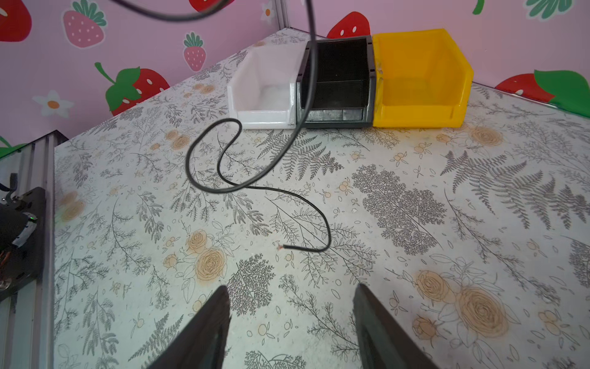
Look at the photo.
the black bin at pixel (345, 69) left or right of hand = right
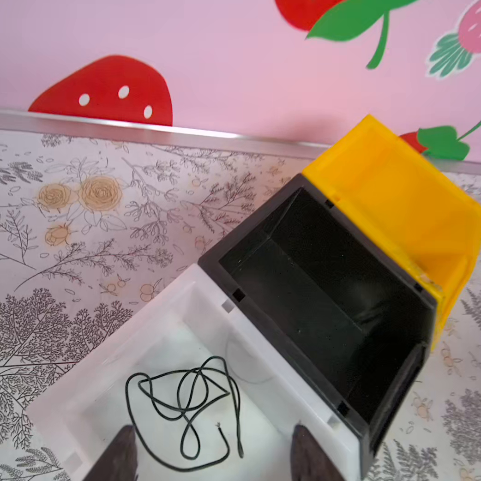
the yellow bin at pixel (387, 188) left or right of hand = right
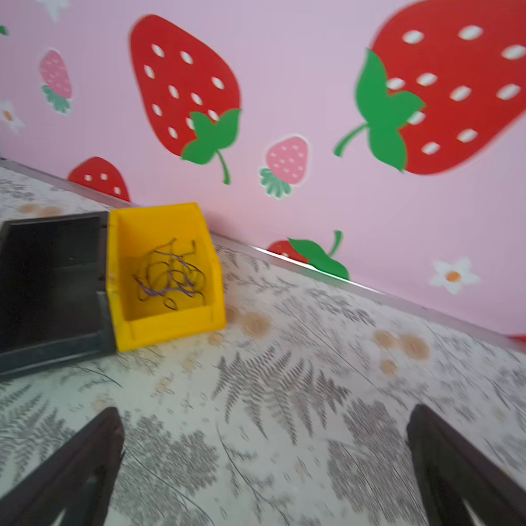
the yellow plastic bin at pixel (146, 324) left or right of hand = left
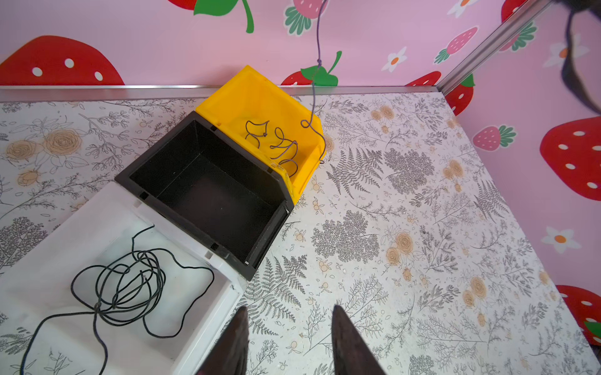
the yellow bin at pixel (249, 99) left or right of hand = left
